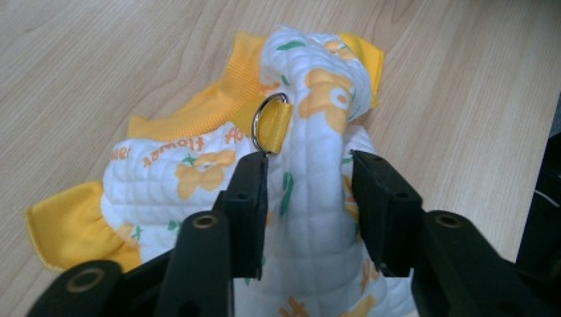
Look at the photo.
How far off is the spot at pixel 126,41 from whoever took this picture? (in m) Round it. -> 0.20 m
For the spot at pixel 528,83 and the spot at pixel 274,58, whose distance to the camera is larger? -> the spot at pixel 528,83
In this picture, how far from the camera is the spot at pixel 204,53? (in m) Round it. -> 0.20 m
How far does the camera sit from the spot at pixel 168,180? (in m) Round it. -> 0.14 m
